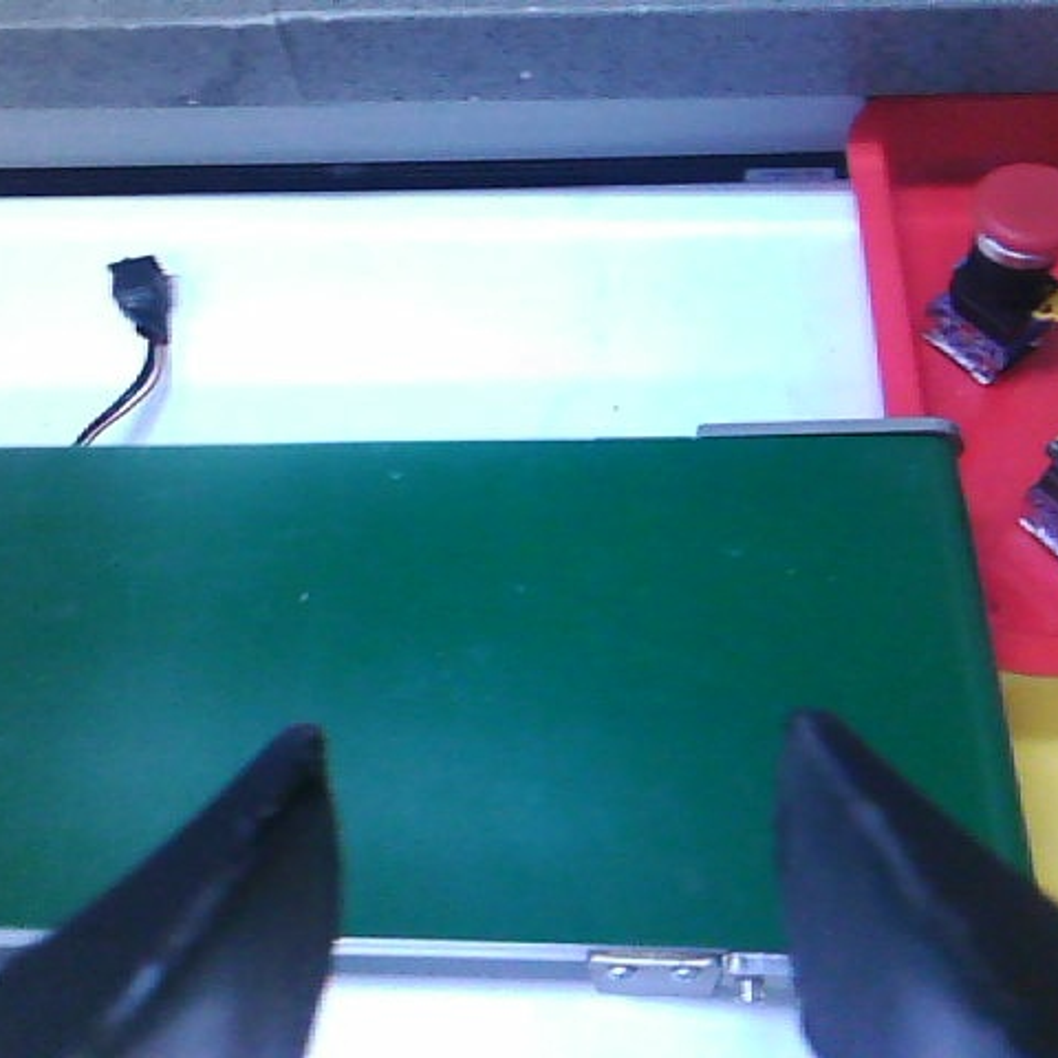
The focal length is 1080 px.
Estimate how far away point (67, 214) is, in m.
0.493
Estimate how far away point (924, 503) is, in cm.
31.5
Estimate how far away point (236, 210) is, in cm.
48.7
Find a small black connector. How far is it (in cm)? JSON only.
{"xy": [142, 292], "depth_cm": 44.9}
